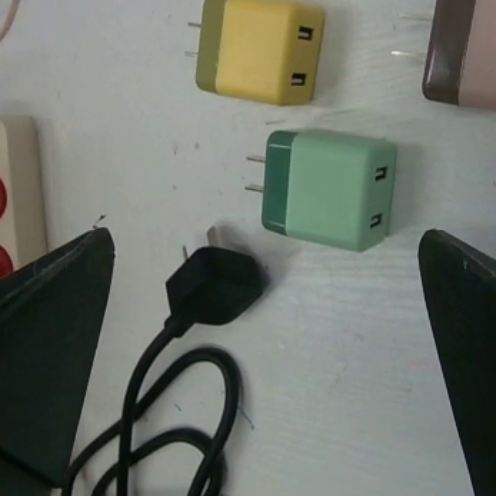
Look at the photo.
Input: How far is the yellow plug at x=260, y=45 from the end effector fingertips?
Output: 10 centimetres
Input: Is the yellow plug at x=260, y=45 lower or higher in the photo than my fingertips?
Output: higher
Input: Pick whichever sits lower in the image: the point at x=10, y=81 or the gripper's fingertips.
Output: the gripper's fingertips
